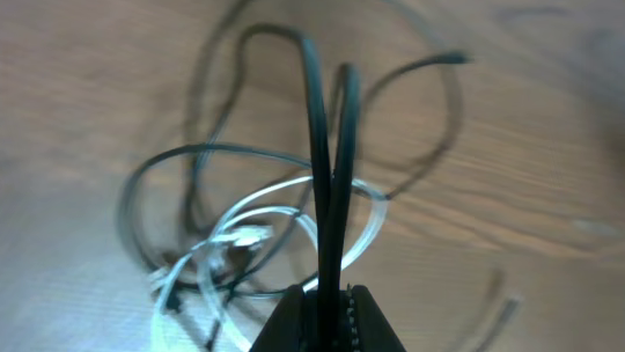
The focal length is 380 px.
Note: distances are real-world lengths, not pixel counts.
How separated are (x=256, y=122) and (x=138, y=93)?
0.297 ft

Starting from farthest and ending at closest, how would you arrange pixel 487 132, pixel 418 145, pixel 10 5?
pixel 487 132, pixel 418 145, pixel 10 5

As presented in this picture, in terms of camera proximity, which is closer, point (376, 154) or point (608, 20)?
point (376, 154)

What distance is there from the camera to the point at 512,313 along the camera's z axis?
1.292 ft

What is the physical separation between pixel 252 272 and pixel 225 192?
70 mm

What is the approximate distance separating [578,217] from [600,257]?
0.06m

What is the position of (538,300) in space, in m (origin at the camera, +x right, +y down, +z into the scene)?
(0.252, 0.138, 0.405)

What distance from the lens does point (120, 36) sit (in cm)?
28.4

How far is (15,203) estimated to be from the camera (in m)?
0.27

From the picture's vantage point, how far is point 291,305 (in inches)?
3.17

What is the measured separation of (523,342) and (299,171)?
314mm

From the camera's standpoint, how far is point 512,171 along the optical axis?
0.39 meters

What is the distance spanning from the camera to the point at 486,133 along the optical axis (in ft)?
1.26

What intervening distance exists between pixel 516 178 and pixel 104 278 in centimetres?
39.7

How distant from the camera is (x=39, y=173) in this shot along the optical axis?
0.886 ft

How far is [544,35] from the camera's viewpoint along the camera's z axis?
408 millimetres

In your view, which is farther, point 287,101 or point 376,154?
point 376,154

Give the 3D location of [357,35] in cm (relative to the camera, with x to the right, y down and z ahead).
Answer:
(4.1, -12.8, 34.0)

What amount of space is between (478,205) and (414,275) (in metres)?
0.10

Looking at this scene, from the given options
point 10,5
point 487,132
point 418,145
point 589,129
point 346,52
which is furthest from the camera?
point 589,129

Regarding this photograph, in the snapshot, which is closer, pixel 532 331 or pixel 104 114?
pixel 104 114

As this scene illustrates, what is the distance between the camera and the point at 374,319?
0.07 m

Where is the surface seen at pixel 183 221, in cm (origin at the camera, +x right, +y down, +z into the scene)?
(-10.0, 3.6, 29.8)
